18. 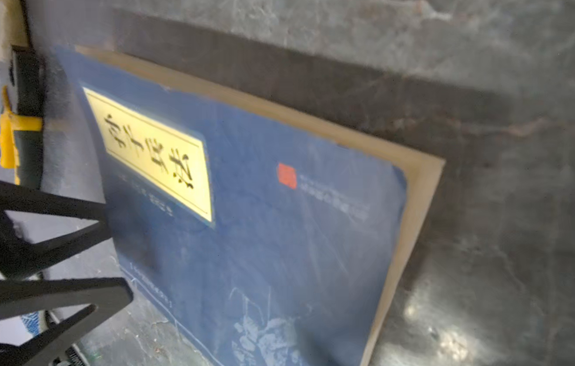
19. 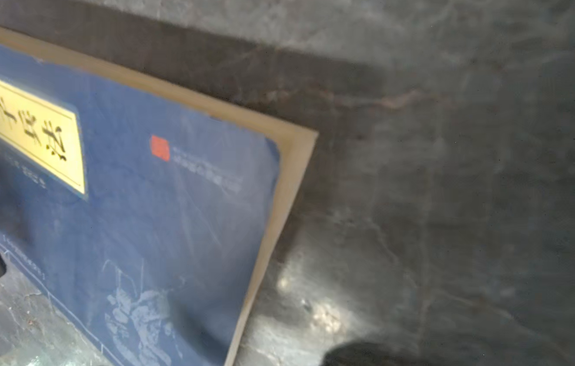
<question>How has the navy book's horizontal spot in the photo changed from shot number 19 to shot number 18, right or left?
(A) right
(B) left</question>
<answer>A</answer>
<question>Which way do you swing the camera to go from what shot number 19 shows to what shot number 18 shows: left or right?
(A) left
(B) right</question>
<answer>A</answer>
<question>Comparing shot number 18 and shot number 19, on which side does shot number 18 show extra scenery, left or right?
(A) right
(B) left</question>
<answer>B</answer>
